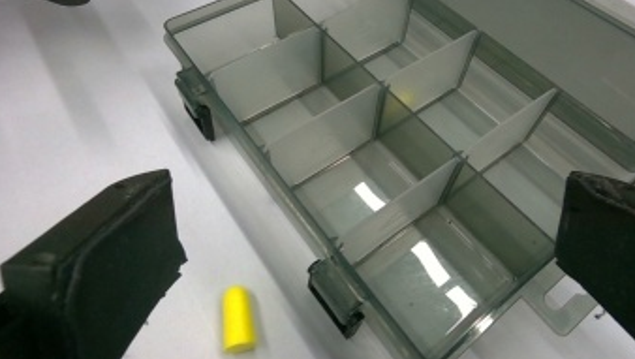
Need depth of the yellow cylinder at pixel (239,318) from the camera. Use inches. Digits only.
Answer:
6.3
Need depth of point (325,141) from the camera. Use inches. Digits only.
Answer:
7.3
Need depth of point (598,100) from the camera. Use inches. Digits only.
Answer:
8.9
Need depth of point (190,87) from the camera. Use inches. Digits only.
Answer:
7.6
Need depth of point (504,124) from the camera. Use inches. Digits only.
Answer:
6.6
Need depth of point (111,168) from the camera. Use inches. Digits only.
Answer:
8.2
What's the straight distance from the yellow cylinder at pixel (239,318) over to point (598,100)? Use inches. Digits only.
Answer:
8.9
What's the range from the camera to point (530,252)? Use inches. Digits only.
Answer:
6.0
